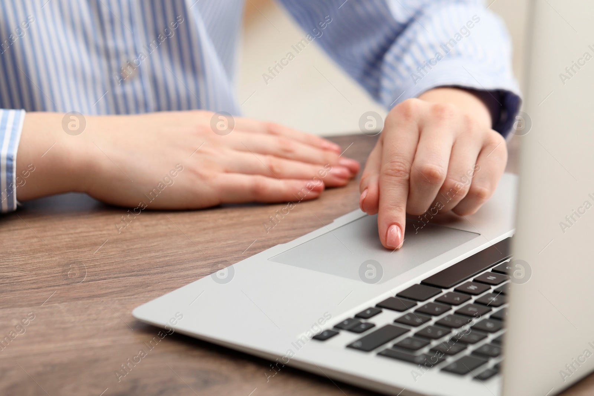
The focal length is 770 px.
Query: Depth reading at the black keyboard key at (471, 265) in mm? Answer in JSON.
Result: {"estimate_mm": 408}
Query: Which is closer: the laptop keyboard at (443, 318), the shirt cuff at (471, 82)? Answer in JSON.
Result: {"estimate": "laptop keyboard"}
Query: Estimate how far from the lens the point at (507, 120) is. Answer in mm. Answer in JSON.
Result: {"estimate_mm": 663}
Query: Which of these is closer to the viewer: the point at (125, 293) or the point at (17, 90)? Answer in JSON.
Result: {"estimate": "point at (125, 293)"}
